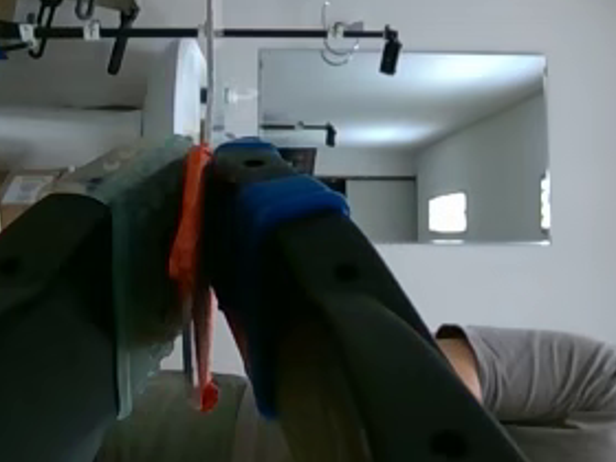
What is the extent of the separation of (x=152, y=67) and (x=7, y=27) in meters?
0.64

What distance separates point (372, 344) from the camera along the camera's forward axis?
0.08m

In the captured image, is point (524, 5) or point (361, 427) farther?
point (524, 5)

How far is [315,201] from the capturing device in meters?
0.10

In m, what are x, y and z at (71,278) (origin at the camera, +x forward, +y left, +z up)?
(0.092, 0.025, -0.005)

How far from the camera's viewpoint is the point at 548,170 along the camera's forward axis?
2575 mm

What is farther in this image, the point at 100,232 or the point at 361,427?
the point at 100,232

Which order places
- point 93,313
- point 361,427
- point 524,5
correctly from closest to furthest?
point 361,427, point 93,313, point 524,5

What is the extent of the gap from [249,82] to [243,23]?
0.18m

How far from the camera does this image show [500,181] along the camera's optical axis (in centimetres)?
271.8

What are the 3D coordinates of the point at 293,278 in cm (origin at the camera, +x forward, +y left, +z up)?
(9.3, 0.2, -0.5)

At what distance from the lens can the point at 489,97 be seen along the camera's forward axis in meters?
2.70

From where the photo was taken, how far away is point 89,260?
0.10m

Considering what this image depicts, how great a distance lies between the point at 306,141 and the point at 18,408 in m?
2.68

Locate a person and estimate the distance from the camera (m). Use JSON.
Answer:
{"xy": [601, 445], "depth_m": 1.112}

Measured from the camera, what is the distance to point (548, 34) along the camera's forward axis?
2563 mm

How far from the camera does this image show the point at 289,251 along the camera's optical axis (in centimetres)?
9.5
